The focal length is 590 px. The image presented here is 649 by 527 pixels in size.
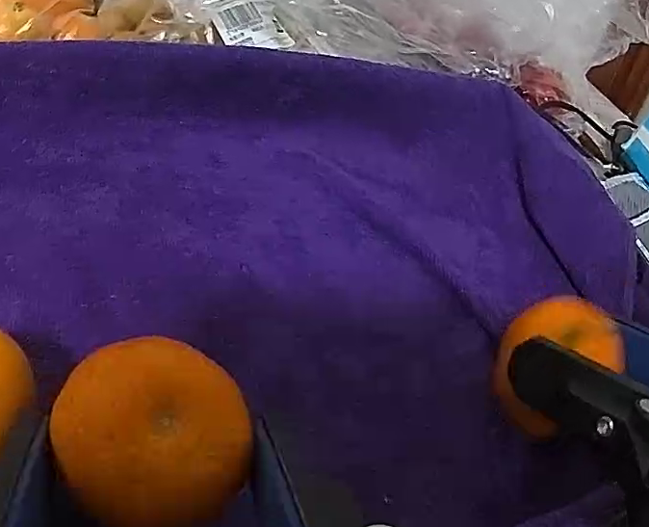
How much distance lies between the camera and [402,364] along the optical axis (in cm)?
18.8

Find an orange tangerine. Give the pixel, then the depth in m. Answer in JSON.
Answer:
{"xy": [150, 429], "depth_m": 0.098}

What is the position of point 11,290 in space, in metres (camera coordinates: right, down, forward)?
(-0.089, 0.008, 0.153)

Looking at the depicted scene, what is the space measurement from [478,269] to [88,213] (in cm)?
15.2

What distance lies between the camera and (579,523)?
0.131 metres

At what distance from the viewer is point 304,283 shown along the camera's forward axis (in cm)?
19.7

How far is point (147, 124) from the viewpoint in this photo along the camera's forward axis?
21.8cm

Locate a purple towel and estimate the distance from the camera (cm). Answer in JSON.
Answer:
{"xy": [161, 186], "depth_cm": 20.6}

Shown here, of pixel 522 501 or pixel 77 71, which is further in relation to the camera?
pixel 77 71

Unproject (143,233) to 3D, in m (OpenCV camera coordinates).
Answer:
(-0.059, -0.010, 0.187)

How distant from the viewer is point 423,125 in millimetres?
279

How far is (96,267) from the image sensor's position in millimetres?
170

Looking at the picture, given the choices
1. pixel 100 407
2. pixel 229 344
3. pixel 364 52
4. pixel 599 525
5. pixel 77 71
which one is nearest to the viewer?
pixel 100 407

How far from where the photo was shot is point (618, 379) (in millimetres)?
138

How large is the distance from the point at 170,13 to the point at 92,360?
189mm

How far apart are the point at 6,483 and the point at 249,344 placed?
0.097 meters

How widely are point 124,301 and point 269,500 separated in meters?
0.089

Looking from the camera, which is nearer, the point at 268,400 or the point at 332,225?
the point at 268,400

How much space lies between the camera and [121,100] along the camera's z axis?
0.692ft
